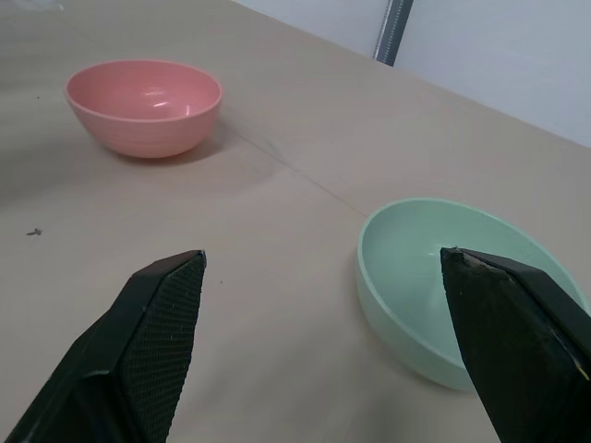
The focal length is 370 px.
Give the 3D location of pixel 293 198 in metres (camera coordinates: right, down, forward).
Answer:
(0.002, -0.019, 0.312)

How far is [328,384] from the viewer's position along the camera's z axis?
0.631 feet

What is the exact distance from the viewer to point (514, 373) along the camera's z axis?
0.07 meters

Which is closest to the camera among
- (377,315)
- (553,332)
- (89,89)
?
(553,332)

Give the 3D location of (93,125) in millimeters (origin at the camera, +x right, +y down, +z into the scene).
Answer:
(-152, -75, 280)

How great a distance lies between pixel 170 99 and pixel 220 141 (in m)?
0.07

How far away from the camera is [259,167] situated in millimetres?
338

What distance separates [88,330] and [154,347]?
1.2 cm

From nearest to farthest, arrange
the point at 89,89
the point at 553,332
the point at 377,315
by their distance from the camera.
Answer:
the point at 553,332 → the point at 377,315 → the point at 89,89

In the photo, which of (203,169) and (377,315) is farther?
(203,169)

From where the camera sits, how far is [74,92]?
0.991ft

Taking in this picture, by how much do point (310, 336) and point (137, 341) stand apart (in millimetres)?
163

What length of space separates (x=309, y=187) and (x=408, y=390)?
18.6 cm

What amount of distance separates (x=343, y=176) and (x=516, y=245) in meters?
0.16

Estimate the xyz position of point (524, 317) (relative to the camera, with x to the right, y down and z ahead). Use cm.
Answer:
(4.2, 1.7, 6.5)

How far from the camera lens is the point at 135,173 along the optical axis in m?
0.30

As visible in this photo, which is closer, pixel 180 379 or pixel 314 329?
pixel 180 379

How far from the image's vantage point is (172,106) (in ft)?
1.21

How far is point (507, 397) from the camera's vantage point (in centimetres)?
6.8

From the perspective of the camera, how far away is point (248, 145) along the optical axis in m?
0.36

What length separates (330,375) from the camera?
0.645ft

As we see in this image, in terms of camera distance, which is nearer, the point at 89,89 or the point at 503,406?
the point at 503,406

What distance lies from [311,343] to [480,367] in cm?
14.0
